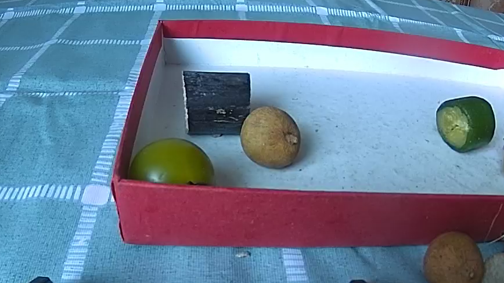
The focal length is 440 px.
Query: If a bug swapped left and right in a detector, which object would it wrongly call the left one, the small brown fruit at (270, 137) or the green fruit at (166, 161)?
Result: The small brown fruit
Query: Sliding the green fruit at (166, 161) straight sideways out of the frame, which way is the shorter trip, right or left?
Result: Left
